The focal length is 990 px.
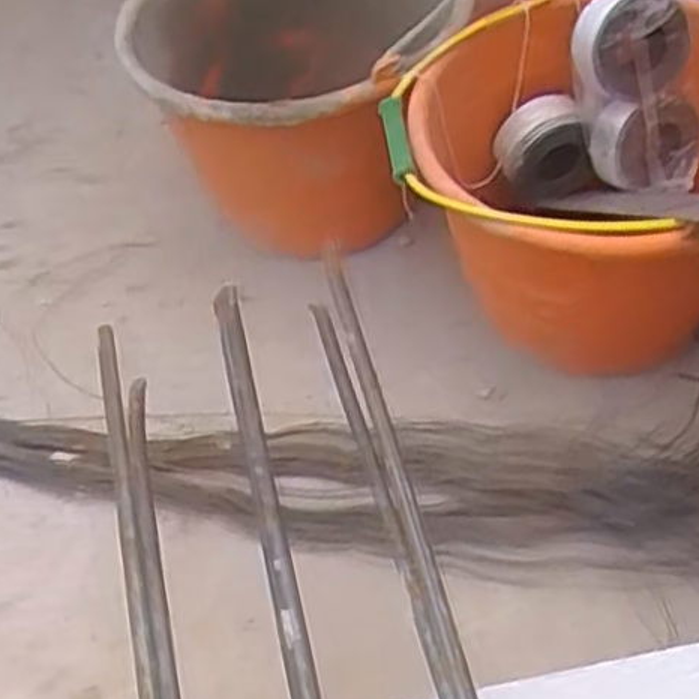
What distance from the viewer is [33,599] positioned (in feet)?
2.595

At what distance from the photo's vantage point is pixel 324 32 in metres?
1.059

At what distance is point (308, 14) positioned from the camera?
1054 millimetres

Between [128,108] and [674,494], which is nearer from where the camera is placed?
[674,494]

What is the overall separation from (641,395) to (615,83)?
0.264 meters

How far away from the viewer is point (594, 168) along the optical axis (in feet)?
2.867

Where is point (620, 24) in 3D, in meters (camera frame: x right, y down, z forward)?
(0.218, -0.262, 0.794)

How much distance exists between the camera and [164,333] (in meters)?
0.992

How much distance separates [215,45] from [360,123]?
277 millimetres

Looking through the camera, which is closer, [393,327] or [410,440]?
[410,440]

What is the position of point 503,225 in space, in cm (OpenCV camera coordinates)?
(10.5, -8.4, 67.5)

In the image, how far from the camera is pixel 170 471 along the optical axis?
85.3cm

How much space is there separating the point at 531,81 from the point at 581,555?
1.362ft

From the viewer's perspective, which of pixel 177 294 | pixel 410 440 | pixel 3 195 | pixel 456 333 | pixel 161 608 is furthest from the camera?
pixel 3 195

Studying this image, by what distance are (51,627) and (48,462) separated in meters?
0.149

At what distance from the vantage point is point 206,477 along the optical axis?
831mm

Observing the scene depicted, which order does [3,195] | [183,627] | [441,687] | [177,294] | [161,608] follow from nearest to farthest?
[441,687]
[161,608]
[183,627]
[177,294]
[3,195]

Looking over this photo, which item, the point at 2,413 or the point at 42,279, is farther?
the point at 42,279

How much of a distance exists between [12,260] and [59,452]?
0.936ft

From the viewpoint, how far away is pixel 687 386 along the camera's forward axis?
856 millimetres

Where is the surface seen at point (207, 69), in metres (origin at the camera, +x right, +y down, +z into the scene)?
(-0.148, -0.292, 1.038)

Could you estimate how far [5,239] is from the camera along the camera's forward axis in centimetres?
106.6

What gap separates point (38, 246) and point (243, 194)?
25.9 centimetres
